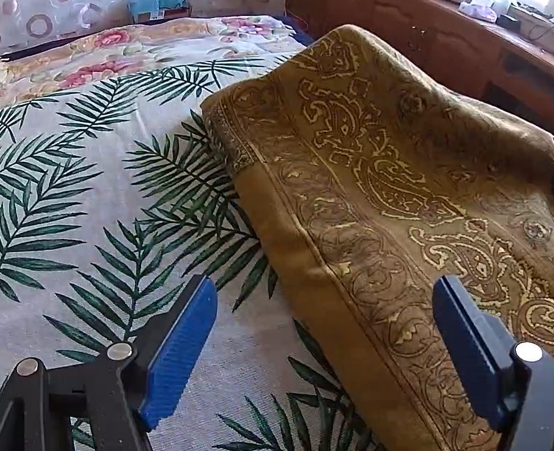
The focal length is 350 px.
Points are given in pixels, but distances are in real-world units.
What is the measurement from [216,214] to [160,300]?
0.07m

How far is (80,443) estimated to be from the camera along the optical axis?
0.12 meters

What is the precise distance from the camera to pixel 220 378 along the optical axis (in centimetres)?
15.0

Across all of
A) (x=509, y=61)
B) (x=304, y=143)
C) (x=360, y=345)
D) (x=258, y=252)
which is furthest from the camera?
(x=509, y=61)

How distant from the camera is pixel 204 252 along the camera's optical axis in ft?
0.64

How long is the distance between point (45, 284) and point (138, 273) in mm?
58

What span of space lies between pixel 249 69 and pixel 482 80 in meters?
1.14

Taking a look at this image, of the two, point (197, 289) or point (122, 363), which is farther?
point (197, 289)

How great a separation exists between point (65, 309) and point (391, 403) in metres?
0.16

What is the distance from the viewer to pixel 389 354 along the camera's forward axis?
0.14 meters

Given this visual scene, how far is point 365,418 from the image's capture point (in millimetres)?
135

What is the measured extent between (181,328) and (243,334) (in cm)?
8.0

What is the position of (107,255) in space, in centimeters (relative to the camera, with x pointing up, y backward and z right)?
(-1.8, -18.4, -9.7)

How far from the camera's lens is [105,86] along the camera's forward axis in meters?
0.30

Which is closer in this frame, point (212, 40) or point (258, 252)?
point (258, 252)

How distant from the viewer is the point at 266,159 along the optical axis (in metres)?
0.23

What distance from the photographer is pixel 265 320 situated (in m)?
0.17

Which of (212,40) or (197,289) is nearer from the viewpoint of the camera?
(197,289)

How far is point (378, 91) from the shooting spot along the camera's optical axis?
0.782ft

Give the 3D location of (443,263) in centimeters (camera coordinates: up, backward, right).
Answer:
(-2.2, -17.3, 8.8)

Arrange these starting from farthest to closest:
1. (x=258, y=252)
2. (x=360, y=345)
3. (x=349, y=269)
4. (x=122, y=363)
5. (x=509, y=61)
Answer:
1. (x=509, y=61)
2. (x=258, y=252)
3. (x=349, y=269)
4. (x=360, y=345)
5. (x=122, y=363)

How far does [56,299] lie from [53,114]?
192 millimetres

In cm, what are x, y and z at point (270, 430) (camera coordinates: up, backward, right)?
(-9.0, -13.6, -0.5)
